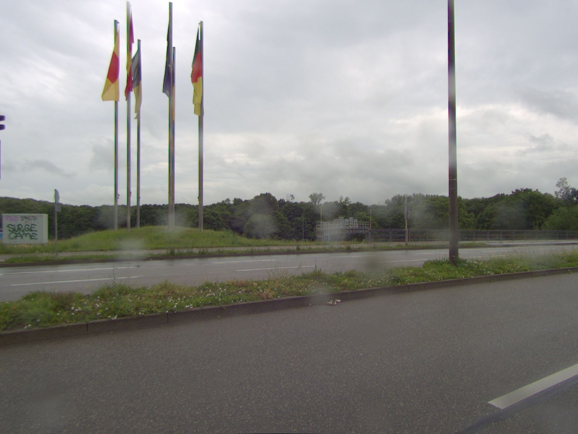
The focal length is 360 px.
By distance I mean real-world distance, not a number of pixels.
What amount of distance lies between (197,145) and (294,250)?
2039 cm

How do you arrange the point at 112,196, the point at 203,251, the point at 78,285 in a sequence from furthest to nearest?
the point at 112,196 → the point at 203,251 → the point at 78,285

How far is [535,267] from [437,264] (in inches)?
149

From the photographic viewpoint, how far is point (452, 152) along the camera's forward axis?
9.85 meters

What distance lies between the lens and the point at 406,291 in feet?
24.1

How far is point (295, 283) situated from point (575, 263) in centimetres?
1038

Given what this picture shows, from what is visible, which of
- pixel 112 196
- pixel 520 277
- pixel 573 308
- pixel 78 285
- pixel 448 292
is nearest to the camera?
pixel 573 308

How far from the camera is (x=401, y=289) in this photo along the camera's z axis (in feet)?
24.3

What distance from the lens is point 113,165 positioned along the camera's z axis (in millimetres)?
32473

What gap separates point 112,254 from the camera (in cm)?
1624

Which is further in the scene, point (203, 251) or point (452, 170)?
point (203, 251)

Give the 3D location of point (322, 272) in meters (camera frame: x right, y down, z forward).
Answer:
(0.69, 1.12, 7.50)

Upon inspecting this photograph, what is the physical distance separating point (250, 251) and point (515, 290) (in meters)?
13.7

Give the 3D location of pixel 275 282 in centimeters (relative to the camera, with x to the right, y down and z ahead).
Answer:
(-25, 117, 662)

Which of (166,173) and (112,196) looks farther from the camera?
(112,196)

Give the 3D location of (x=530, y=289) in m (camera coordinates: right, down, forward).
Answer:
(5.08, 1.47, 7.62)

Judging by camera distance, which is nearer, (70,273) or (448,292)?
(448,292)

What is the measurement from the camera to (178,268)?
11.2 m

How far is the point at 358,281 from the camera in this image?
23.5 ft

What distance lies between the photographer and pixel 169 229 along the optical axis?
29369mm

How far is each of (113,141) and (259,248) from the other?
68.8 ft

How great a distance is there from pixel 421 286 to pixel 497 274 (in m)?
3.08

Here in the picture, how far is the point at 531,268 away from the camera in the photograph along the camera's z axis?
10367 millimetres
